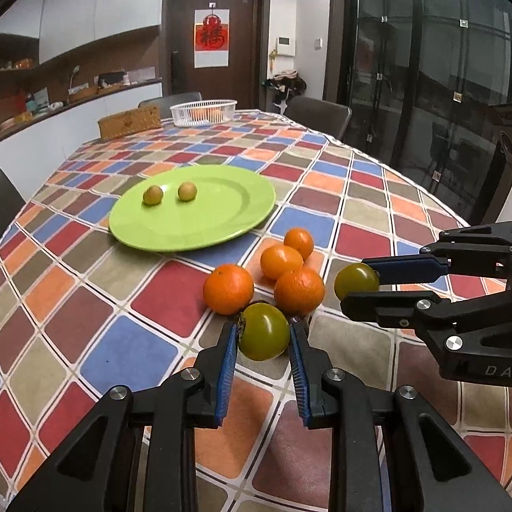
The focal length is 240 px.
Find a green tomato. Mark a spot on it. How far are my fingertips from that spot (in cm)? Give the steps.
Where the fingertips would meet: at (262, 331), depth ≈ 13.1 cm
Green tomato: at (264, 332), depth ≈ 10.9 cm
Forward = object depth - fingertip depth = 10.9 - 13.1 = -2.2 cm
Right of the fingertips ≈ 0.1 cm
Down from the fingertips ≈ -0.5 cm
Distance = √(forward² + right² + down²) = √((-2.2)² + 0.1² + (-0.5)²) = 2.3 cm
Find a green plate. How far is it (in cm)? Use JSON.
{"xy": [222, 220], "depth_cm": 28.2}
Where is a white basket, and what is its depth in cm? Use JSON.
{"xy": [203, 112], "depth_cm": 68.4}
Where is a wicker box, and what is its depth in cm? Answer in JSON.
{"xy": [129, 122], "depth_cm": 70.3}
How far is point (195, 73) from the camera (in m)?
1.676
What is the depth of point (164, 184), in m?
0.338
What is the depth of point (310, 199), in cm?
33.8
